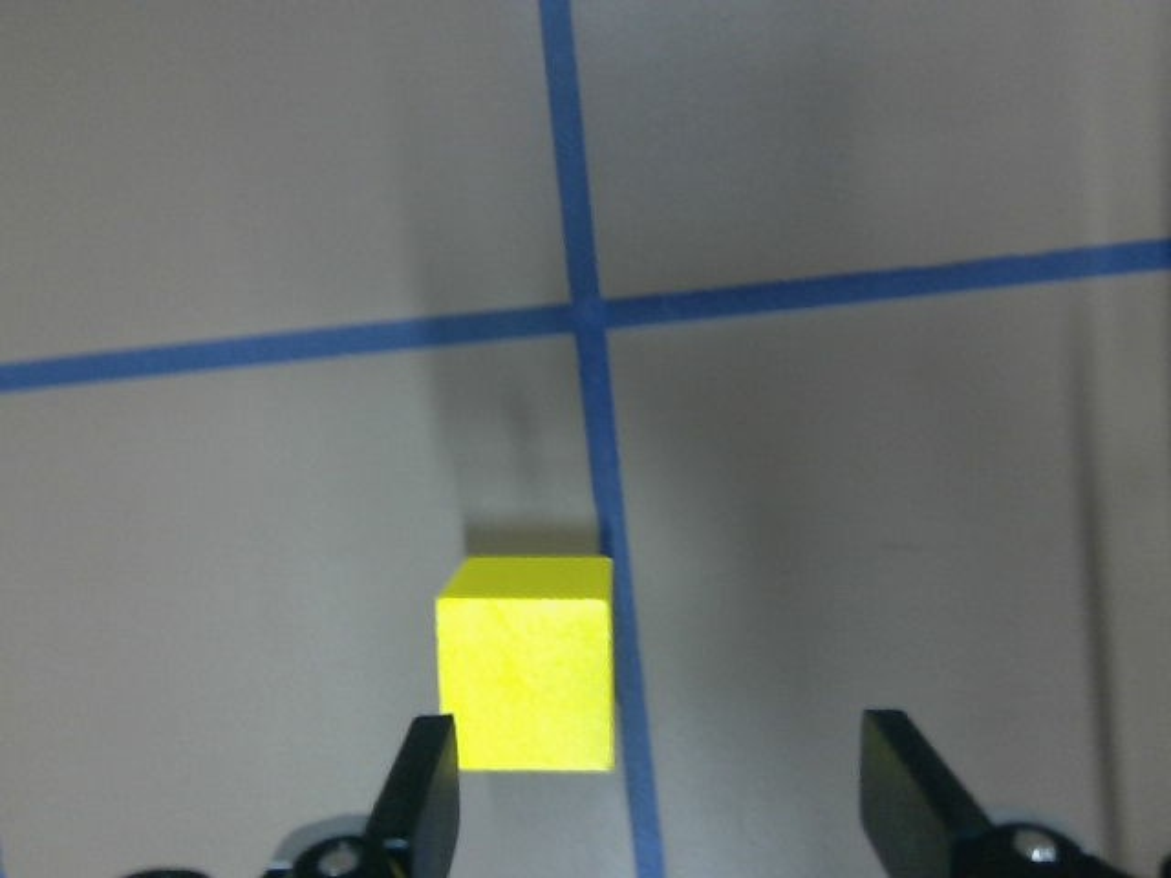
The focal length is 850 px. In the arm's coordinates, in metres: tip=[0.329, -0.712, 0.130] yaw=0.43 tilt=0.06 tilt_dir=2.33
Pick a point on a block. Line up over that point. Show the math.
Block: at (522, 622)
Going straight down, the gripper lands at: (637, 589)
Offset right in the picture ≈ -0.034 m
Offset up in the picture ≈ 0.002 m
Picture right, in the arm's axes = (cos(yaw), sin(yaw)) = (cos(0.43), sin(0.43)) = (0.909, 0.417)
Picture up, in the arm's axes = (-sin(yaw), cos(yaw)) = (-0.417, 0.909)
Move = offset right × picture right + offset up × picture up = -0.034 × (0.909, 0.417) + 0.002 × (-0.417, 0.909) = (-0.032, -0.012) m
Goal = tip + move = (0.329, -0.712) + (-0.032, -0.012) = (0.297, -0.724) m
Length of the move = √((-0.032)² + (-0.012)²) = 0.034 m
Lined up before moving (within 0.02 m)? 0.034 ≥ 0.02, so no
